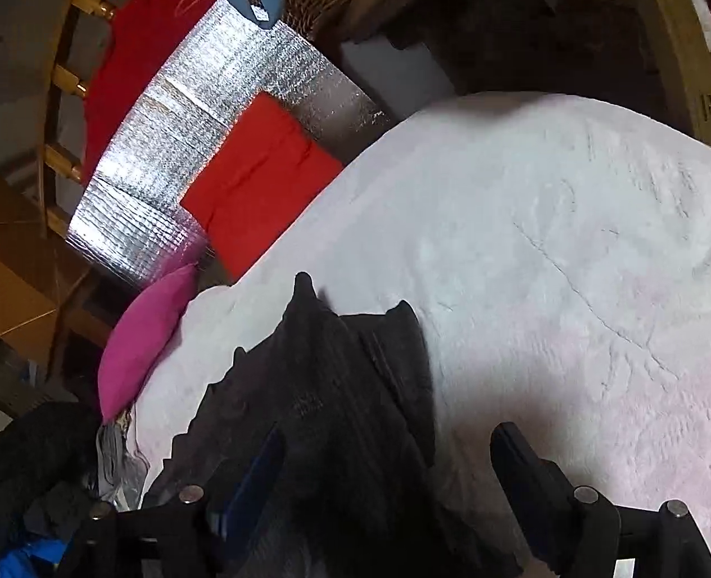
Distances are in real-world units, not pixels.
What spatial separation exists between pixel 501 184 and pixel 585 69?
0.433 meters

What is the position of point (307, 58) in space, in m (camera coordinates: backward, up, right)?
(-0.769, 0.616, -0.137)

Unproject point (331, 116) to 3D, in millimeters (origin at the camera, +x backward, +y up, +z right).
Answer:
(-874, 477, -71)

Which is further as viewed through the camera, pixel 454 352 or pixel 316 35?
pixel 316 35

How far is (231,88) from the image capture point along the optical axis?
2.589ft

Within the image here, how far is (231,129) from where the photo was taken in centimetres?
84.3

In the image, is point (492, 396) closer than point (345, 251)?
Yes

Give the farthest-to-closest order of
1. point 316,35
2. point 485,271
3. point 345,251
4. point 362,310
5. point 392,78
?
point 392,78 → point 316,35 → point 345,251 → point 362,310 → point 485,271

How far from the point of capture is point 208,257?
41.75 inches

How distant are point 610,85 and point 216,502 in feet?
2.170

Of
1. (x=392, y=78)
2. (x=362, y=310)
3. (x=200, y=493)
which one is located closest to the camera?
(x=200, y=493)

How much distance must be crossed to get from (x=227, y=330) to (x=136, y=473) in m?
0.524

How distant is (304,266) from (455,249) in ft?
0.886

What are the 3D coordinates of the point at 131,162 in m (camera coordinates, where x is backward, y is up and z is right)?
(-0.838, 0.401, -0.678)

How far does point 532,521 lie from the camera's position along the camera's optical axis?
0.208 feet

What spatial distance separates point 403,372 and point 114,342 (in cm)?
83.6

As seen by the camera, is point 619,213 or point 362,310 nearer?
point 619,213

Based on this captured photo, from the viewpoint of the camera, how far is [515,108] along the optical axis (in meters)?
0.352

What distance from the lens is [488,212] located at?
0.273 metres

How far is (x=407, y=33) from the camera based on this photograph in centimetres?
76.1

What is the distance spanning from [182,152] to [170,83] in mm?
219

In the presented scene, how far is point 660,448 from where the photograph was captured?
0.312 feet

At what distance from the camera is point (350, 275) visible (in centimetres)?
38.2
